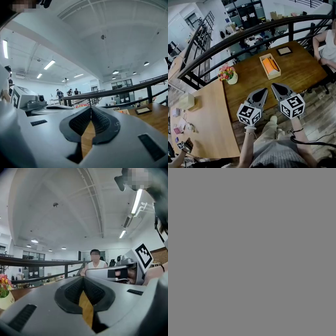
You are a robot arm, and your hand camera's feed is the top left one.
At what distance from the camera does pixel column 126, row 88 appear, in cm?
The depth is 50.4 cm.
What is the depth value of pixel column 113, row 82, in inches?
I'd estimate 222.2 in.
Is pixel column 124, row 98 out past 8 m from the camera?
No.
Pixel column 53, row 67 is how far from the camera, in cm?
About 399.5 cm.
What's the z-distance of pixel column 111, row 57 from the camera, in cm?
Around 325.3 cm.
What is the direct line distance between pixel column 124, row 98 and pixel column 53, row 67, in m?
About 8.505 m, straight-line.
